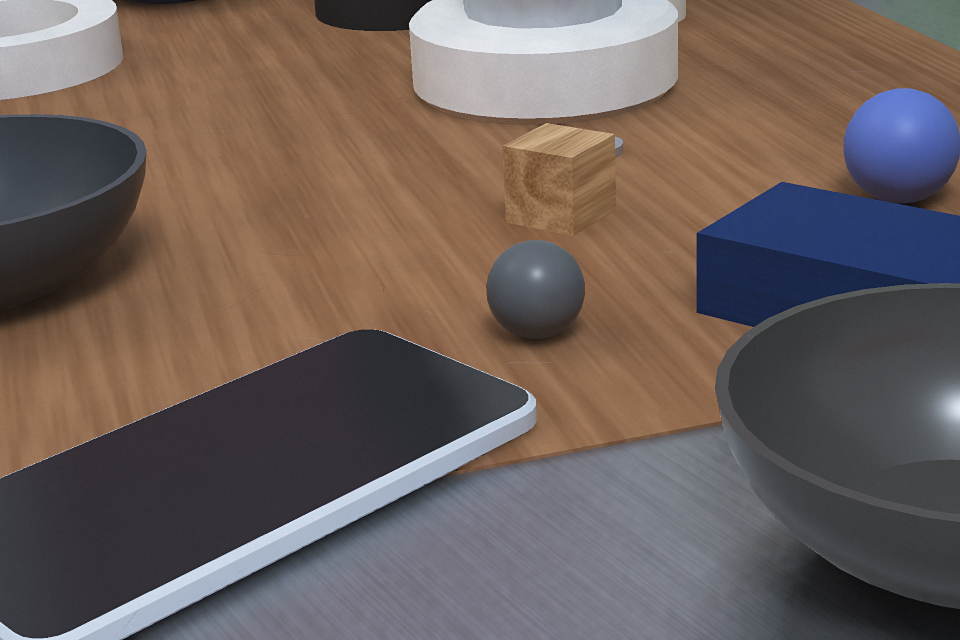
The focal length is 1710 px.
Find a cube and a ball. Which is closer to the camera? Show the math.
Cube: at (559, 178), depth ~ 58.2 cm
Ball: at (535, 289), depth ~ 49.5 cm
Comparison: 49.5 < 58.2
Closer to the camera: ball
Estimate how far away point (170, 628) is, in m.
0.39
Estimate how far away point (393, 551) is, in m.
0.41
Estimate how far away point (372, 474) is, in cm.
42.6
